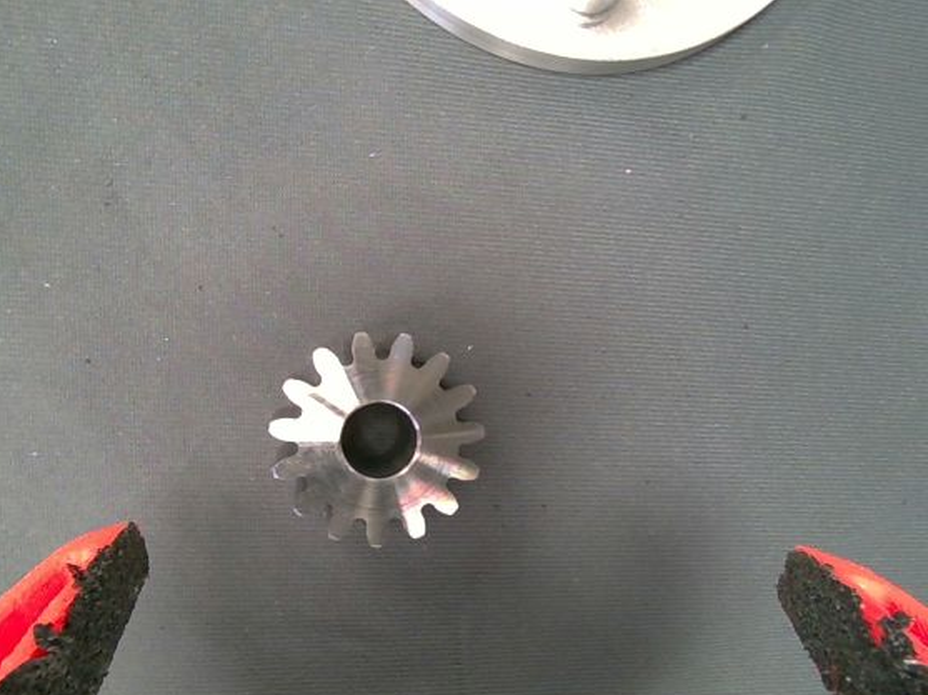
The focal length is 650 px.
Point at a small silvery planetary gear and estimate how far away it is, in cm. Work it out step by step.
Location: (379, 432)
Endpoints: (273, 435), (471, 443)
Span in the image = sqrt((471 - 273)^2 + (443 - 435)^2) = 198 px
True span ≈ 4.0 cm
Distance from the camera = focal length * true span / span in the image = 650 * 4.0 / 198 = 13.1 cm
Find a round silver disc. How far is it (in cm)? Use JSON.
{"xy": [573, 35], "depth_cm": 14.0}
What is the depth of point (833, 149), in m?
0.16
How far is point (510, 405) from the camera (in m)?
0.15
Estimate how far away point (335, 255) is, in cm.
14.2
